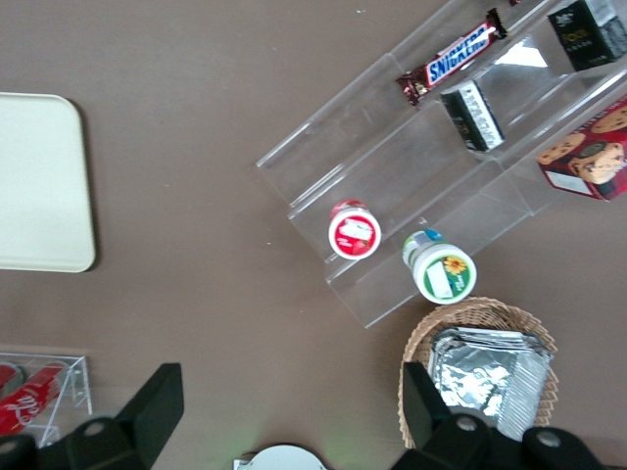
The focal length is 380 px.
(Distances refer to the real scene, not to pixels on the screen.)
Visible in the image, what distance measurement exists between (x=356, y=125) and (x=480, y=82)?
175 mm

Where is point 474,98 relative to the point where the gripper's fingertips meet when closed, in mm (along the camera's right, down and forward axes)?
(173, -197, 237)

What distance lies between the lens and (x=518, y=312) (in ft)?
1.81

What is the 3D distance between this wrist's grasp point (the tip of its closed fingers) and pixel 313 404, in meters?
0.56

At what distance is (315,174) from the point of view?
55.5 cm

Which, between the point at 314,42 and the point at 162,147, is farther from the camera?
the point at 162,147

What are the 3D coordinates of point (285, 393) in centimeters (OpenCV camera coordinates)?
(-5.6, 27.4, 65.3)

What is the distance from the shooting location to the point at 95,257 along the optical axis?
23.50 inches

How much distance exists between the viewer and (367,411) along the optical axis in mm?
658

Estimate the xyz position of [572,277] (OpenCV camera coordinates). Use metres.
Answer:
(0.399, 0.066, 0.587)

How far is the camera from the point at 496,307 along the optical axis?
550 millimetres

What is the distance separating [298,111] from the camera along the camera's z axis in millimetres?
534

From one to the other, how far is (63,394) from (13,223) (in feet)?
1.01

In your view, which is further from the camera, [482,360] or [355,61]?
[482,360]

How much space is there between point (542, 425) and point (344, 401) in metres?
0.32

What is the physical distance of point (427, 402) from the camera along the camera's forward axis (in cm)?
10.7

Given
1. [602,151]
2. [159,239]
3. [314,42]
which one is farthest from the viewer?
[159,239]

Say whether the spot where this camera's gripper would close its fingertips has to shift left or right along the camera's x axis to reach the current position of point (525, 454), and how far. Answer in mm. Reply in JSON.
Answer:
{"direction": "right", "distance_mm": 59}

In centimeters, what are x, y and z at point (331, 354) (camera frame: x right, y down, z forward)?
(2.3, 20.0, 63.2)

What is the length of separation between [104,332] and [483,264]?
0.63 metres

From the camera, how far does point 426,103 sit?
1.679 ft

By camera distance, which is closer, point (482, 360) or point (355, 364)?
point (482, 360)

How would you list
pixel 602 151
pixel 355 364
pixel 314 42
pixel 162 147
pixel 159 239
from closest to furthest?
pixel 602 151 → pixel 314 42 → pixel 162 147 → pixel 159 239 → pixel 355 364

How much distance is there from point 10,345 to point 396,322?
25.87 inches

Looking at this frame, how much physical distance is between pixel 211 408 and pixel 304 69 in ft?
1.91

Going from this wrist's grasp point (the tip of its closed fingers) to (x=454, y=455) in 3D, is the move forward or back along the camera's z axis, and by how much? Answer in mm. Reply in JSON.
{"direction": "back", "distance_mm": 72}

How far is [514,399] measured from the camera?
574mm
